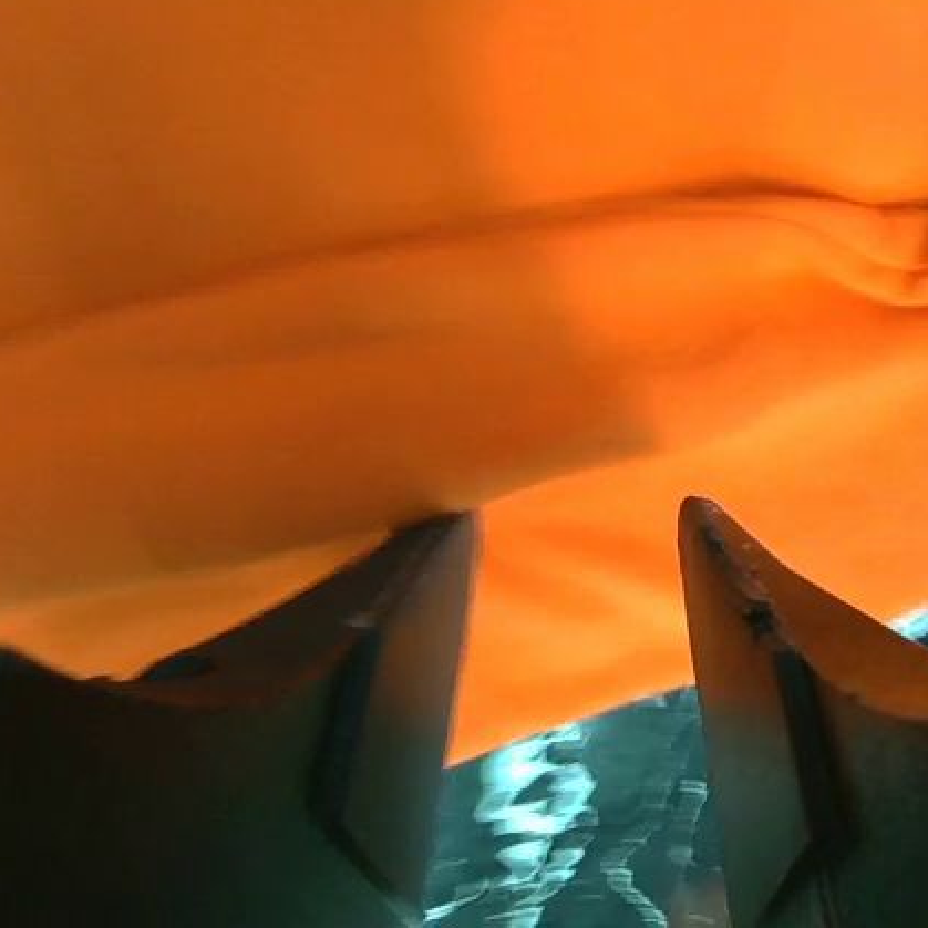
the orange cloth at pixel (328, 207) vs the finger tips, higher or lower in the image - higher
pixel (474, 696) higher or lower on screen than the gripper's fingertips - lower
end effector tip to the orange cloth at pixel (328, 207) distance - 2.6 inches
